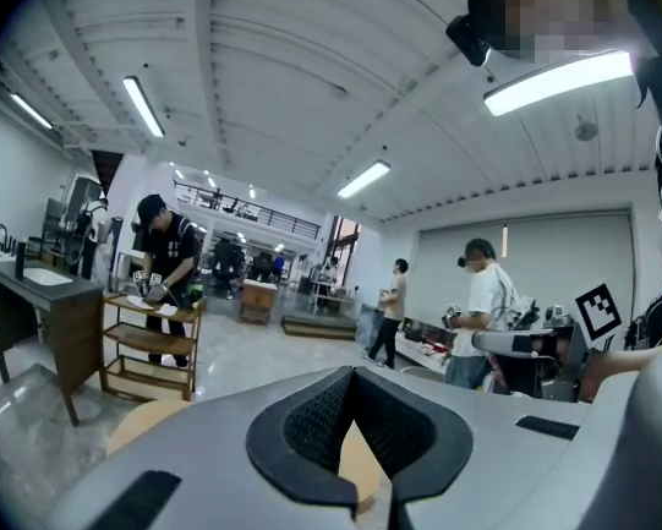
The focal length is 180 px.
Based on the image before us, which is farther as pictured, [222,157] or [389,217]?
[389,217]

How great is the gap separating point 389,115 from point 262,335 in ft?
10.81

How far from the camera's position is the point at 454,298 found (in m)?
2.50

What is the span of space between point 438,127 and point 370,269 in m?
3.32

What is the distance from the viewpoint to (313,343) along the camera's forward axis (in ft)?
9.62

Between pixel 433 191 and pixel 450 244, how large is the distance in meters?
0.94

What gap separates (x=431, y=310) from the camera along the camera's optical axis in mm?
2824

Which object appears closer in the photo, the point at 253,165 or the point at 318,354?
the point at 318,354

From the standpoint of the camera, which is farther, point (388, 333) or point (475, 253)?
point (388, 333)

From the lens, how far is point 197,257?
4.219ft

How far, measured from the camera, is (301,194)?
371.9 centimetres

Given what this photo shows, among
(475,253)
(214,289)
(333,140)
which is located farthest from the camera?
(214,289)

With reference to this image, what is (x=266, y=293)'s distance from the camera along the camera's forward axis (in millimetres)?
3218

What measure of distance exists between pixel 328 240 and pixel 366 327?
3016 mm

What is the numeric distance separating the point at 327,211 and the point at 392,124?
8.050 ft

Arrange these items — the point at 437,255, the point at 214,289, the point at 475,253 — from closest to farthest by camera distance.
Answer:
1. the point at 475,253
2. the point at 437,255
3. the point at 214,289

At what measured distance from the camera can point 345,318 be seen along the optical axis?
4.26 meters

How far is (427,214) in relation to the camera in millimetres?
3142

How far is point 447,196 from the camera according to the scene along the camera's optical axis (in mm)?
2554

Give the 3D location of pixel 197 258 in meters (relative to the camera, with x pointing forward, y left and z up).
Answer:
(1.287, 1.031, 0.056)

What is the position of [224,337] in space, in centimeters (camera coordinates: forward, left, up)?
(230.3, 149.2, -98.0)

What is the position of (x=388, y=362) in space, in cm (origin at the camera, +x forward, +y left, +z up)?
(246.5, -84.2, -146.7)

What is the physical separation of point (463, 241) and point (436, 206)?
2.722 ft
